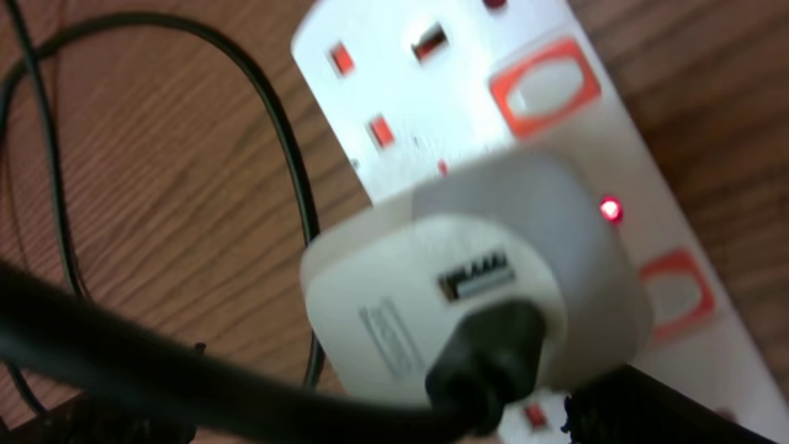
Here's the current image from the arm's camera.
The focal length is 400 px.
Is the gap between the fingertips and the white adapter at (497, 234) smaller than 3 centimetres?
No.
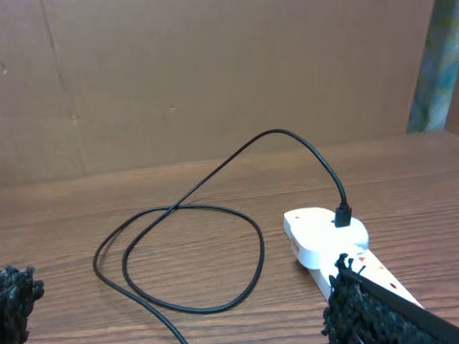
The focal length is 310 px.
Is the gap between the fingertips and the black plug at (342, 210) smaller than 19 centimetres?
No.
